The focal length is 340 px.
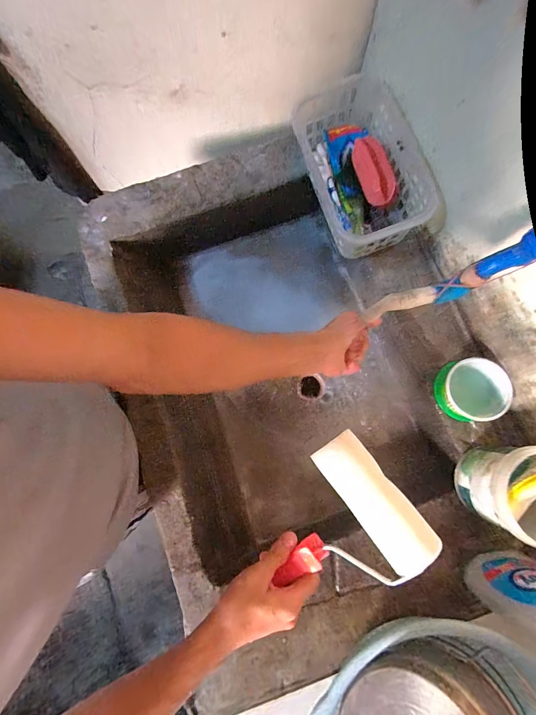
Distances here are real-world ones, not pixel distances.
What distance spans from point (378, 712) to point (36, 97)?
1.233m

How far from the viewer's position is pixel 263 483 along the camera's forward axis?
662mm

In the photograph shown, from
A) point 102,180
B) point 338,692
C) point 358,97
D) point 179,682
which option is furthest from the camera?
point 102,180

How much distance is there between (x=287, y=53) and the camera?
2.133 ft

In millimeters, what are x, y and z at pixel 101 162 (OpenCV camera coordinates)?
(-457, -536, 930)

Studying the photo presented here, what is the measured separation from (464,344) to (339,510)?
376 millimetres

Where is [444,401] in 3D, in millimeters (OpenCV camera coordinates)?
(285, 72, 547)

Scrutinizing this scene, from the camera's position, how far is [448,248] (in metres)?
0.553

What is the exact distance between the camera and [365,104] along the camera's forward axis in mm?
611

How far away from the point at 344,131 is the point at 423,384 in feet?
1.581

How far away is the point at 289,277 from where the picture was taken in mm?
778

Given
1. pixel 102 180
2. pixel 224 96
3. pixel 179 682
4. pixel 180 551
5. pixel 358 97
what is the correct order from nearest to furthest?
pixel 179 682 < pixel 180 551 < pixel 358 97 < pixel 224 96 < pixel 102 180

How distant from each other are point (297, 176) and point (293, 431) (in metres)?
0.500

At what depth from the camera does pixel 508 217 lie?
42.2 cm

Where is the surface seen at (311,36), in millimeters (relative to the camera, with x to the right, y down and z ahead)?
(82, -597, 629)

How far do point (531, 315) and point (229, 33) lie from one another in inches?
26.41

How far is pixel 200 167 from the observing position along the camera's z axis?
654mm

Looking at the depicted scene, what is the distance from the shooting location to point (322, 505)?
0.649 m

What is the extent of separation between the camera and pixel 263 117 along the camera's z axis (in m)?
0.767

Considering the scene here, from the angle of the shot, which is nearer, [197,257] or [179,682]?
[179,682]

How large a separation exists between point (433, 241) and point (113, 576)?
147.0 centimetres

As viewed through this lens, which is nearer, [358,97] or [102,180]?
[358,97]

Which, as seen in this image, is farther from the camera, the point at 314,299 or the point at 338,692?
the point at 314,299
